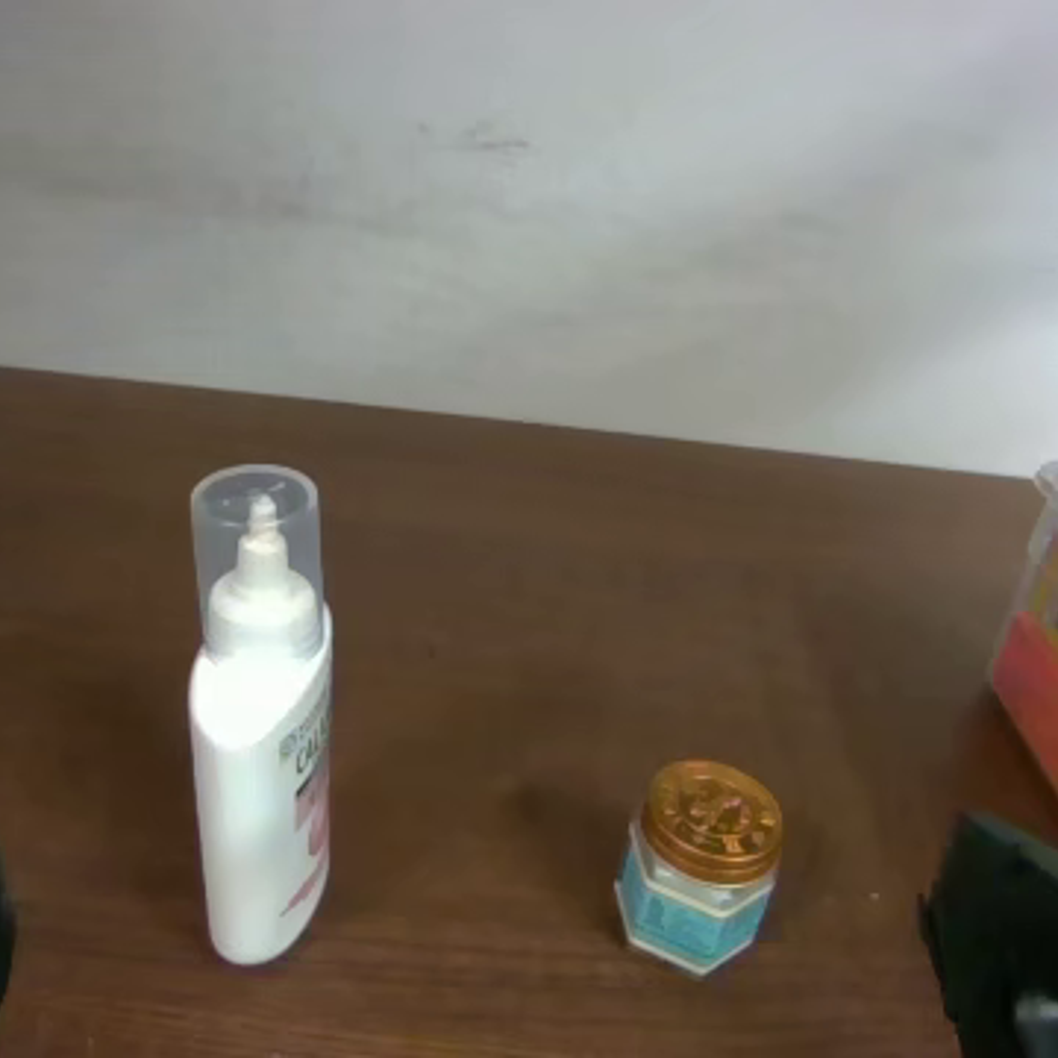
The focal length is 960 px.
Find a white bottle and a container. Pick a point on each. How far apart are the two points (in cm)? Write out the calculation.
White bottle: at (263, 662), depth ≈ 22.6 cm
Container: at (695, 883), depth ≈ 26.3 cm
Offset in the image plane ≈ 12.9 cm
Depth offset = 26.3 - 22.6 = 3.7 cm
Total distance = sqrt(offset in the image plane^2 + depth offset^2) = sqrt(12.9^2 + 3.7^2) = 13.4 cm
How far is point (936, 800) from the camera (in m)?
0.356
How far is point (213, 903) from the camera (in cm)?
26.1
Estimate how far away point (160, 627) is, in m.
0.404
